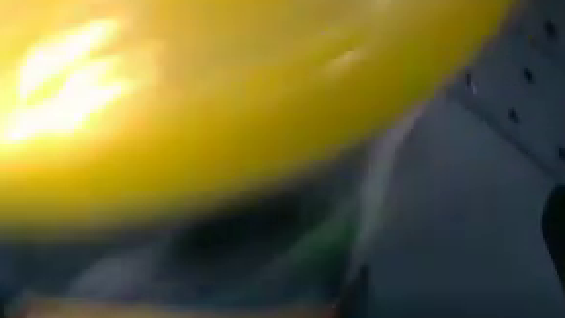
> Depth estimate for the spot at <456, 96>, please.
around 28.3 centimetres
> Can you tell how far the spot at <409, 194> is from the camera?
around 25.9 centimetres
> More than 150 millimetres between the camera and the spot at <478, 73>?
yep
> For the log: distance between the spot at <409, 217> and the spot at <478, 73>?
around 6.5 centimetres
